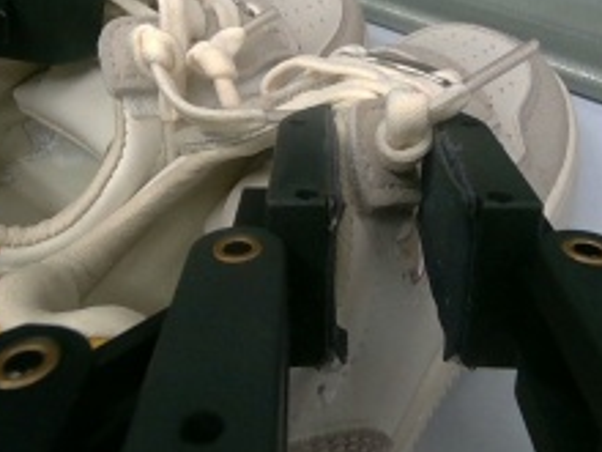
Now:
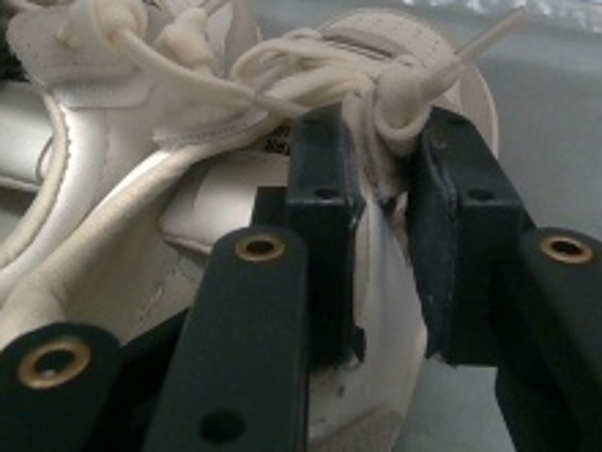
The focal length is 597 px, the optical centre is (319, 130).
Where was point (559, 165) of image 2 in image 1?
out of view
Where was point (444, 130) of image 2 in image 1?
on the gripper
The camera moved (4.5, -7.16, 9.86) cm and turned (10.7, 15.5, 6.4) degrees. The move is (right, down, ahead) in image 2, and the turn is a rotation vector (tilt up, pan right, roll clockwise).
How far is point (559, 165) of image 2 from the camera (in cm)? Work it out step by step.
Match in image 1: out of view, so can't triangulate
Depth by eye ~ 20.3 cm
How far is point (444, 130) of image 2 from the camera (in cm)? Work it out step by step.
Match in image 1: it moves with the camera, so can't triangulate
Depth by eye ~ 9.5 cm
